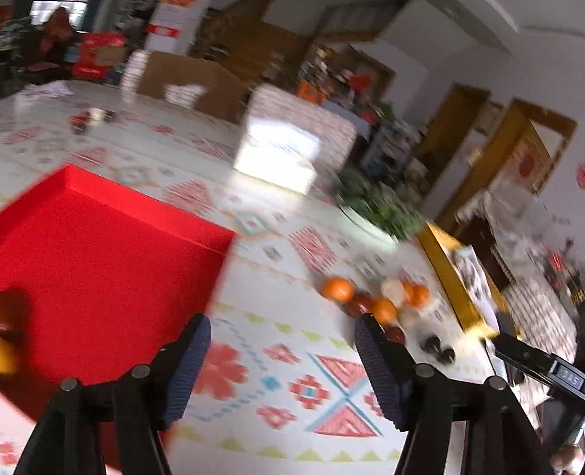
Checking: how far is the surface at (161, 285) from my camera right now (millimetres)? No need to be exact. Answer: 212 millimetres.
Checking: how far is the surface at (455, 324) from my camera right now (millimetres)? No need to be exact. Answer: 389 millimetres.
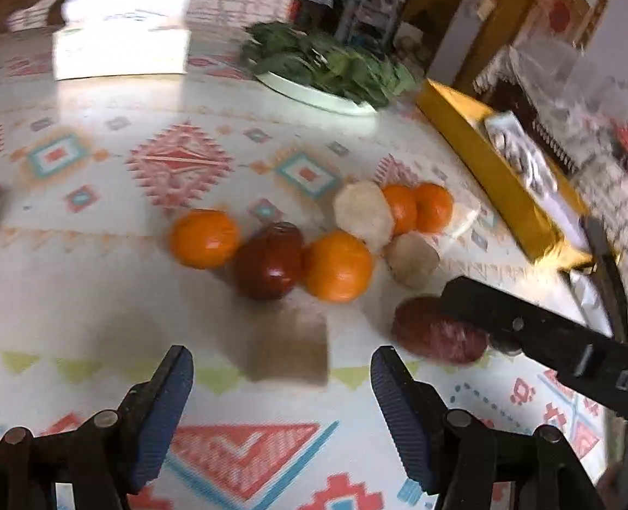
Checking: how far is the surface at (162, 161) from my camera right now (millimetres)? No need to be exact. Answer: 199 millimetres.
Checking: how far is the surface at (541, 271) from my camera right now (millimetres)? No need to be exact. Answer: 276 millimetres.
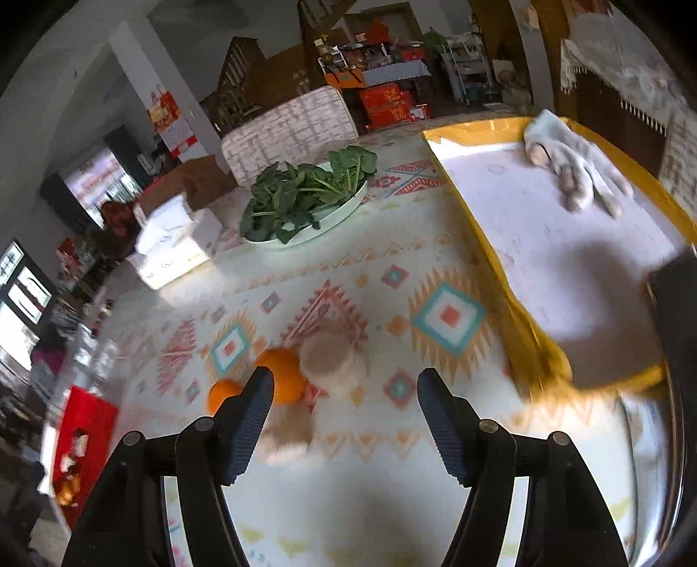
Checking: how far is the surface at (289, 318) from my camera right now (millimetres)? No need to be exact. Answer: 216 millimetres.
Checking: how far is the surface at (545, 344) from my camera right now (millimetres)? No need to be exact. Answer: 86 millimetres.
